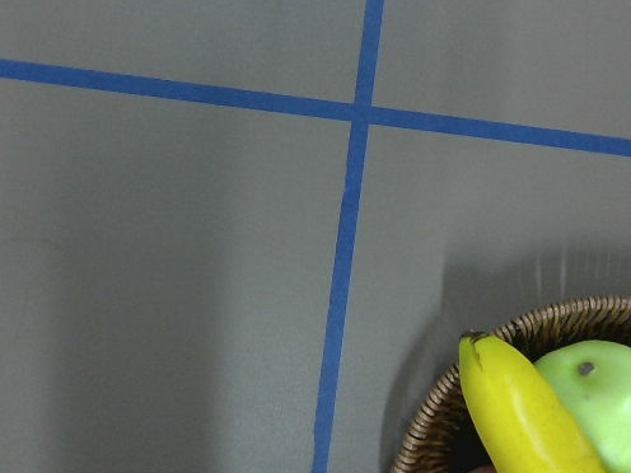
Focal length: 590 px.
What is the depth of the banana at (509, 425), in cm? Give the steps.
True span ≈ 3.9 cm
Endpoints: (481, 441), (559, 400)
Span in the image = √((559 - 481)² + (441 - 400)²) = 88 px
Distance = focal length × true span / span in the image = 590 × 3.9 / 88 = 26.1 cm
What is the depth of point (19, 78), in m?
0.32
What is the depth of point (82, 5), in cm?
31.8
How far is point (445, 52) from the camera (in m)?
0.33
